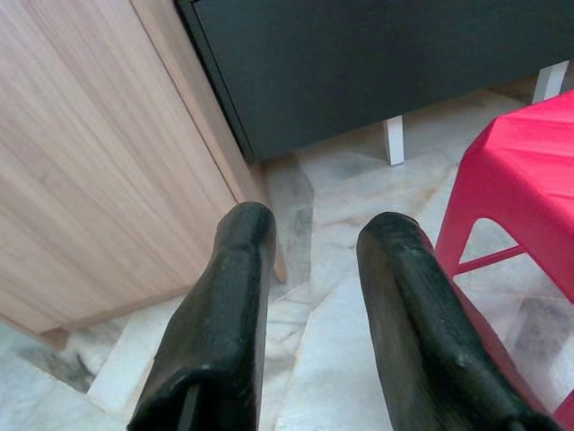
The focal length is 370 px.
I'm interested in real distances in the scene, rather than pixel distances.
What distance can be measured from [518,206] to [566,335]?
17.48 inches

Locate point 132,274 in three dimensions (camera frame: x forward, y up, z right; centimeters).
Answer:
(68.9, -11.0, -29.9)

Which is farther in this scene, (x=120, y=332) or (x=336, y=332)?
(x=120, y=332)

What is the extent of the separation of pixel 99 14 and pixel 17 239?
0.396m

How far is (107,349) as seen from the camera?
0.799 metres

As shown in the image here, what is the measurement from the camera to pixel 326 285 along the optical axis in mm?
768

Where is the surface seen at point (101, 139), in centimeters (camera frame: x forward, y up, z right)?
(48.7, 10.5, -25.3)

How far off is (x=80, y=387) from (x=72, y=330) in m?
0.148

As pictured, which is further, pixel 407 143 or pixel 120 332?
pixel 407 143

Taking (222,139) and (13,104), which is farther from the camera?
(222,139)

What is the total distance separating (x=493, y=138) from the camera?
12.98 inches

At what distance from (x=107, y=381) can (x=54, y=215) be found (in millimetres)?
390

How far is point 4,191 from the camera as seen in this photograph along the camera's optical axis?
0.517m

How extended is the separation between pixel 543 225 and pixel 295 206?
70.8 centimetres

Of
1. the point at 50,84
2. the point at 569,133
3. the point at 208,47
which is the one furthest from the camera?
the point at 208,47

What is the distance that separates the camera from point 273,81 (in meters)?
0.641

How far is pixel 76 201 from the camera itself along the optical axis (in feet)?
1.805

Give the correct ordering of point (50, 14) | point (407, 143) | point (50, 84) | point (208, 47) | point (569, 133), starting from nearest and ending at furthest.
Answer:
point (569, 133)
point (50, 14)
point (50, 84)
point (208, 47)
point (407, 143)

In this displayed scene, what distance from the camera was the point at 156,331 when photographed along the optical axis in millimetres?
799

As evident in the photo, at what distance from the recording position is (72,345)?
2.735 feet

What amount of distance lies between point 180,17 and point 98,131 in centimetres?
22.3

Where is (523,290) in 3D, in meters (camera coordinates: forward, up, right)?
(0.651, -0.135, 0.430)

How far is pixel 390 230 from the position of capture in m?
0.086
